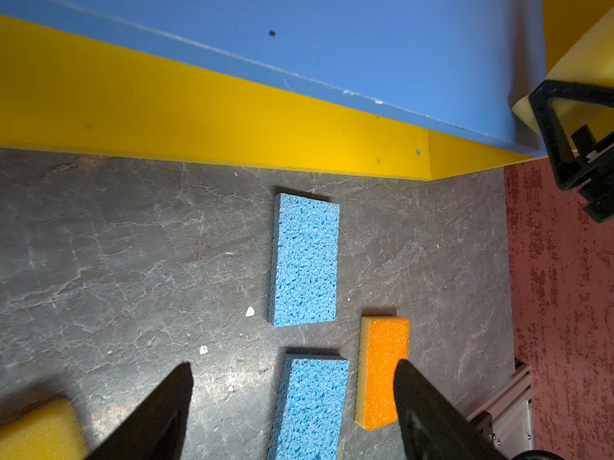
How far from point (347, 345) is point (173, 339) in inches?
7.62

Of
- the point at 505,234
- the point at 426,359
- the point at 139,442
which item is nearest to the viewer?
the point at 139,442

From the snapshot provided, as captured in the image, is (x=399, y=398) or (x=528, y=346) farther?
(x=528, y=346)

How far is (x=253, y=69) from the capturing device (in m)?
0.099

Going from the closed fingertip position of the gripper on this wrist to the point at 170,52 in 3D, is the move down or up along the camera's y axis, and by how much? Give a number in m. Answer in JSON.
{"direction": "up", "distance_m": 0.107}

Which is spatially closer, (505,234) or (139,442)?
(139,442)

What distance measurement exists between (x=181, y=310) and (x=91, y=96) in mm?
159

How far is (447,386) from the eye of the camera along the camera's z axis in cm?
43.0

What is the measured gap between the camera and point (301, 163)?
0.267 meters

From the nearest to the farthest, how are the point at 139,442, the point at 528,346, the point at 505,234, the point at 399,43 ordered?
the point at 139,442 → the point at 399,43 → the point at 505,234 → the point at 528,346

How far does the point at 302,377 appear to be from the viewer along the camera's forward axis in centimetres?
25.4

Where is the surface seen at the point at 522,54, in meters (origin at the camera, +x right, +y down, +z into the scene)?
(0.202, -0.155, 0.255)

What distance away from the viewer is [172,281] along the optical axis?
0.204 meters

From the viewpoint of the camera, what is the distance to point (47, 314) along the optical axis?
0.527ft

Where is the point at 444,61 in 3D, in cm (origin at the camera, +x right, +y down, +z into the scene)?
(8.9, -10.3, 17.4)

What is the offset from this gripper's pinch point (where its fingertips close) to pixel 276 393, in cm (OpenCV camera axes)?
(-2.5, 10.0, 16.0)

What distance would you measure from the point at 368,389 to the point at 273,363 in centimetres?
12.5

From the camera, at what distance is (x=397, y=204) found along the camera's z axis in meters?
0.373

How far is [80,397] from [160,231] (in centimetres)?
11.7

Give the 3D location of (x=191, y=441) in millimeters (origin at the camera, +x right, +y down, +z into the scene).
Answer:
(-95, 162, 208)

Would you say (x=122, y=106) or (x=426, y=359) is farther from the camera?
(x=426, y=359)

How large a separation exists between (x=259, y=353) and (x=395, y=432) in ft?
0.790

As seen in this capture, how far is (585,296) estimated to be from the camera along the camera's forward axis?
0.542 metres

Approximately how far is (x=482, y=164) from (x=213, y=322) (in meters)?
0.365

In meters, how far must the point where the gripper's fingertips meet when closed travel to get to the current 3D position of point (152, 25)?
0.118

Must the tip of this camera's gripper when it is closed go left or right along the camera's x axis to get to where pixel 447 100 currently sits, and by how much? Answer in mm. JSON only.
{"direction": "right", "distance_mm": 98}

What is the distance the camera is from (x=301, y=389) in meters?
0.253
